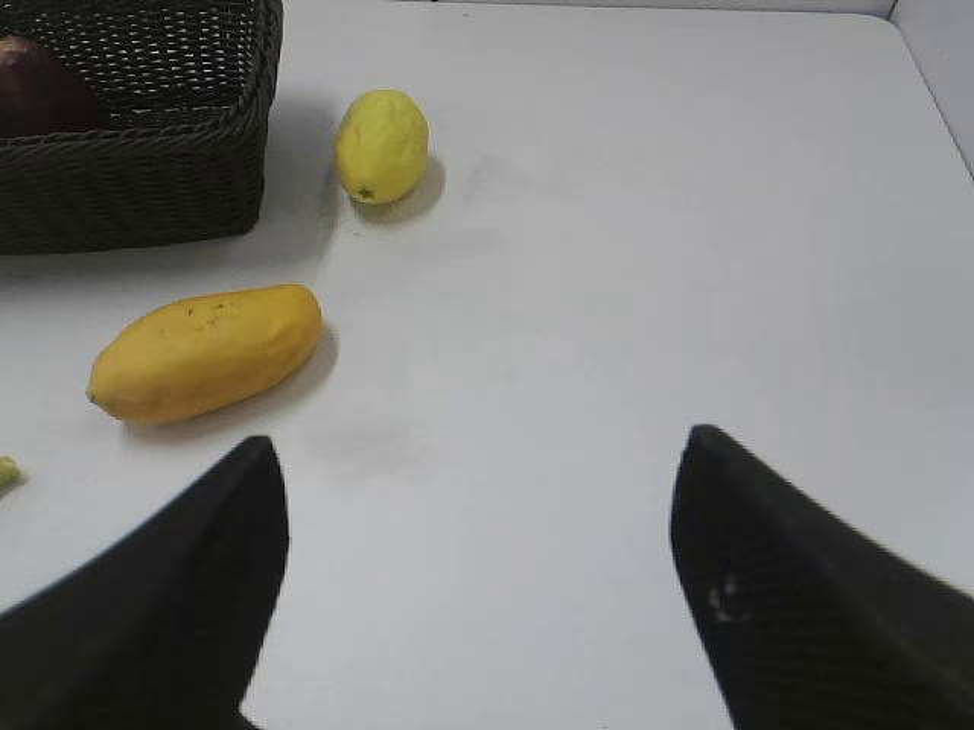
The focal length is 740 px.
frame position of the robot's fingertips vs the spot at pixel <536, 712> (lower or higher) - Higher.
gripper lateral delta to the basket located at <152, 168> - 18 centimetres to the left.
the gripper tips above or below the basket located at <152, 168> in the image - Below.
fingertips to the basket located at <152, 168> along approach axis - 32 centimetres.
